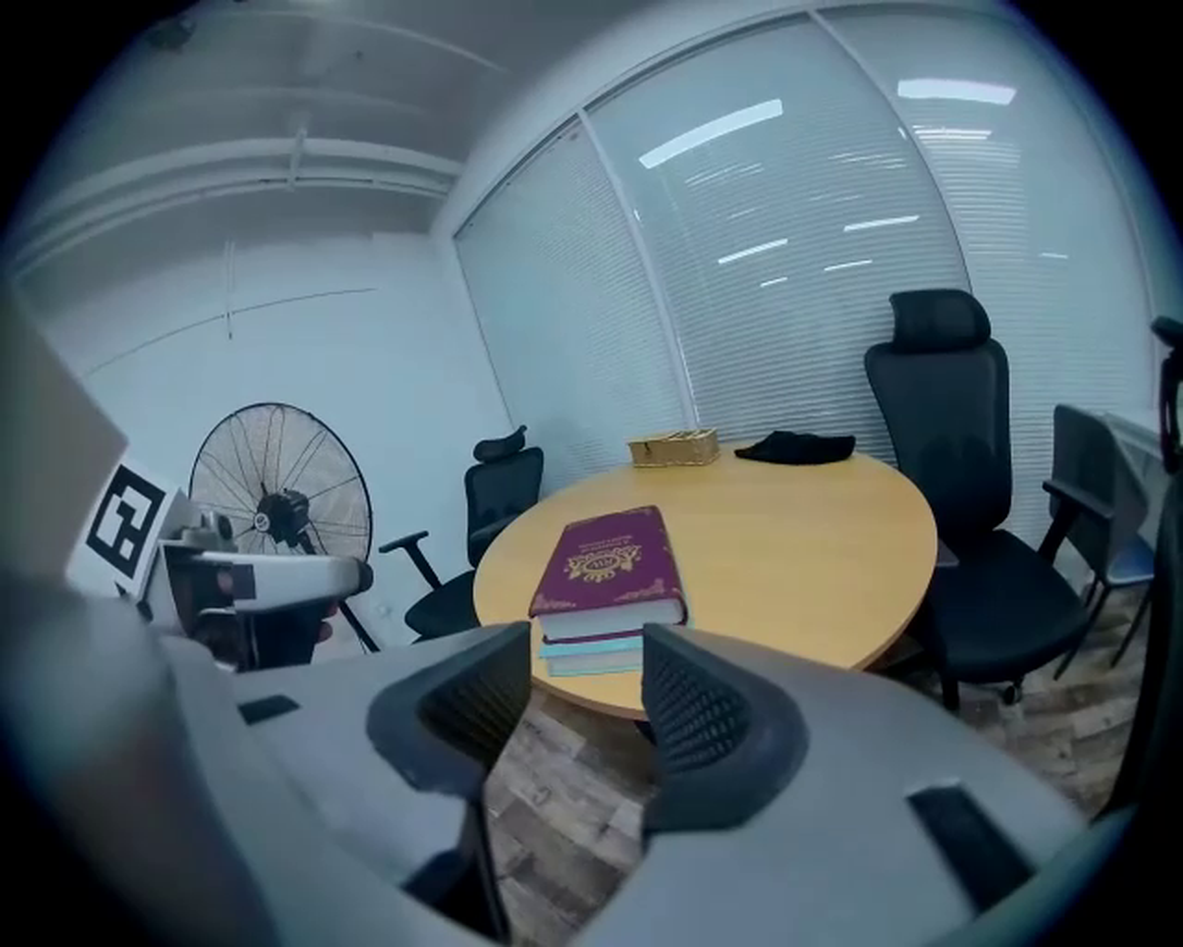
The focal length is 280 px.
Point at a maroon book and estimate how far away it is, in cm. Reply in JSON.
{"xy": [610, 579], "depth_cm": 29.1}
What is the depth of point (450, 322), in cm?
140.9
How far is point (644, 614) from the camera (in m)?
0.252
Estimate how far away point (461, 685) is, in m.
0.061
